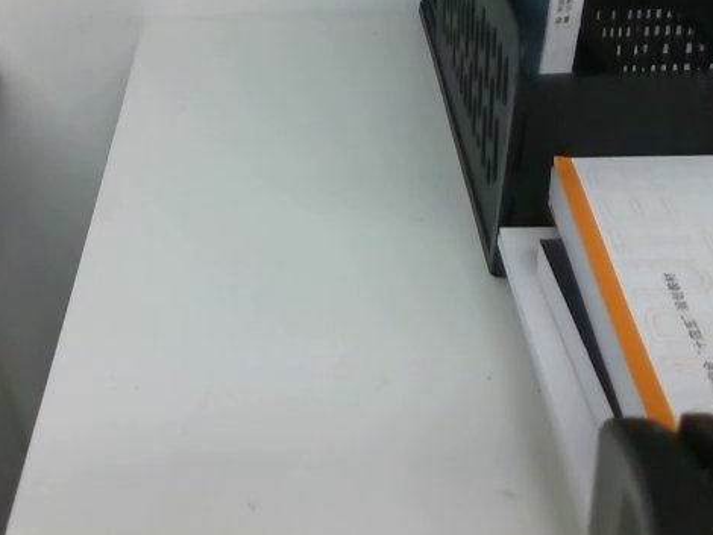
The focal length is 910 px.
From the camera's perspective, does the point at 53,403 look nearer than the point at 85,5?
Yes

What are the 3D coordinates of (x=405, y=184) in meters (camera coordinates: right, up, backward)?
(0.024, 0.042, -0.455)

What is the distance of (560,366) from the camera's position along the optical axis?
31.9 cm

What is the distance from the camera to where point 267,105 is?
1.686 feet

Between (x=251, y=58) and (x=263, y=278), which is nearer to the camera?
(x=263, y=278)

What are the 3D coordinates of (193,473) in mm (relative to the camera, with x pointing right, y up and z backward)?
(-56, -72, -317)

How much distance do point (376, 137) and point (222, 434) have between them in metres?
0.214

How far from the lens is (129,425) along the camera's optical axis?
1.094ft

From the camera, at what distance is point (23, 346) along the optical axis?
0.774 m

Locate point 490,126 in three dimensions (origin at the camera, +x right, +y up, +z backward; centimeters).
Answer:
(5.8, 6.1, -40.0)

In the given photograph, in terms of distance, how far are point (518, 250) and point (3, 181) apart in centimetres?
44.1

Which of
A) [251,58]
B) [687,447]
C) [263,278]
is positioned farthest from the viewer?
[251,58]

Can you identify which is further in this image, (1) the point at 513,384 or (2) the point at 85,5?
(2) the point at 85,5

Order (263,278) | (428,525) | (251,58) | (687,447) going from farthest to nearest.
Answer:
(251,58) → (263,278) → (428,525) → (687,447)

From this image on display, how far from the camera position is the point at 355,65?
0.549 meters

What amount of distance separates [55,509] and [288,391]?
9.2cm

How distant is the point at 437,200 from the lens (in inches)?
17.47

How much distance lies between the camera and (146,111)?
1.673ft

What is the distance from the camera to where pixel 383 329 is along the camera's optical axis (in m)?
0.373

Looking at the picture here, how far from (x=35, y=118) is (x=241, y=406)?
38.1 cm

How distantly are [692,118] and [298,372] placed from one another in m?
0.180

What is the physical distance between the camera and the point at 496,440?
32.9cm

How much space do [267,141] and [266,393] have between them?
0.594 feet
